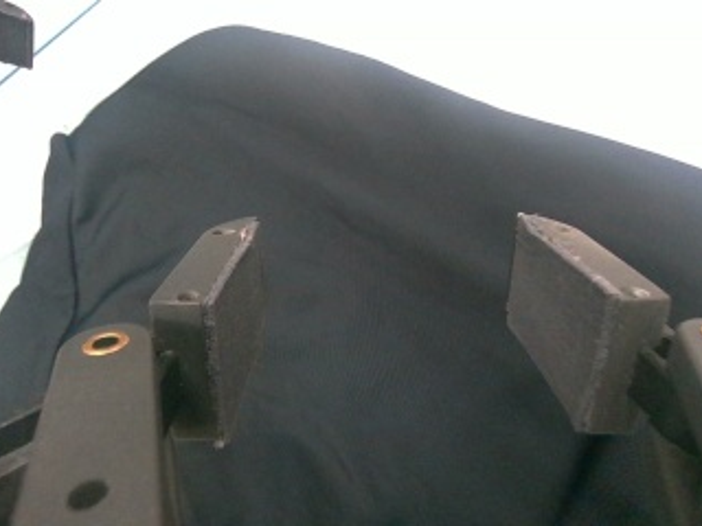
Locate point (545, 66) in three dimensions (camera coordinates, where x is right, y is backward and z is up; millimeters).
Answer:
(92, -225, 93)

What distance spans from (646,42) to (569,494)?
0.663 feet

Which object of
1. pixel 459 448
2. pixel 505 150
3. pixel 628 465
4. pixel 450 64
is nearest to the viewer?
pixel 628 465

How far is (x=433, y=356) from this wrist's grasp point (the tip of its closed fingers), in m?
0.052

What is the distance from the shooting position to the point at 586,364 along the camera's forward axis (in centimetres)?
8.2

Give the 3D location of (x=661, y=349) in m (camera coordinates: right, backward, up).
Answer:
(0.051, -0.077, -0.014)

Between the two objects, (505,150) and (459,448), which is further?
(505,150)

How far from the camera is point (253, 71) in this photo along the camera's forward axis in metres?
0.211

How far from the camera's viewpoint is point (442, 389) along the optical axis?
150 millimetres

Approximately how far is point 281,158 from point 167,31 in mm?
184

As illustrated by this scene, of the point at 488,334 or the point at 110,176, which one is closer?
the point at 488,334

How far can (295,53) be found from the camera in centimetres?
21.5

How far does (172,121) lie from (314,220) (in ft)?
0.258

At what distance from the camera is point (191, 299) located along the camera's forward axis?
7.3 centimetres

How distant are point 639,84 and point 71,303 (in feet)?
0.864

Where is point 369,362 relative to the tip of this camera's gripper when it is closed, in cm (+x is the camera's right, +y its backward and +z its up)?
(-0.3, -5.3, -2.6)

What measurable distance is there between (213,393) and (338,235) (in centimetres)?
12.7

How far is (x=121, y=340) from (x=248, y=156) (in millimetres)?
138

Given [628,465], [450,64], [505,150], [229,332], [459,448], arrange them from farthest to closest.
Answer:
1. [450,64]
2. [505,150]
3. [459,448]
4. [628,465]
5. [229,332]

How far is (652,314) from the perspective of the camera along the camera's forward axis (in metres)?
0.075

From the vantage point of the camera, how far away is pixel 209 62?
212mm

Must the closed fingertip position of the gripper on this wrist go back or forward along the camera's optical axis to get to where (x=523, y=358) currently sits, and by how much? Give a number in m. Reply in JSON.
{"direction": "forward", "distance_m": 0.036}

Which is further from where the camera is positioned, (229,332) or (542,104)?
(542,104)

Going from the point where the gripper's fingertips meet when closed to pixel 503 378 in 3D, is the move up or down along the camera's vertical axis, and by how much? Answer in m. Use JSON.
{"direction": "down", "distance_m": 0.027}

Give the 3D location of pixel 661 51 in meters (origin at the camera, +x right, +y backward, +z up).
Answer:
(0.141, -0.214, 0.096)

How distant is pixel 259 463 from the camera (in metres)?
0.161

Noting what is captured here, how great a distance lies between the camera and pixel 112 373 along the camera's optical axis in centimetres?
6.4
